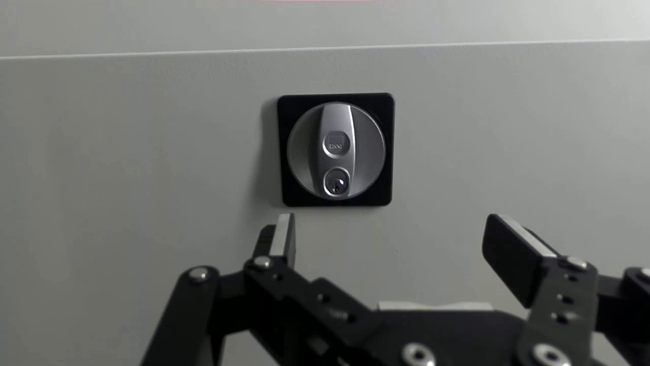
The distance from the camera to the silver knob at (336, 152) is 27cm.
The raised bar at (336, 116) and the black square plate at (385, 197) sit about 8cm from each other.
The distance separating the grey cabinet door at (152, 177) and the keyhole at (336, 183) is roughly 16cm.
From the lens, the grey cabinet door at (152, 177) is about 30cm away.
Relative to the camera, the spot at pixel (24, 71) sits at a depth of 29cm.
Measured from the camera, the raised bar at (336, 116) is 27cm away.
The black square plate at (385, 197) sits 29cm from the camera.
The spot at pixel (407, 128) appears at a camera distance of 28cm.
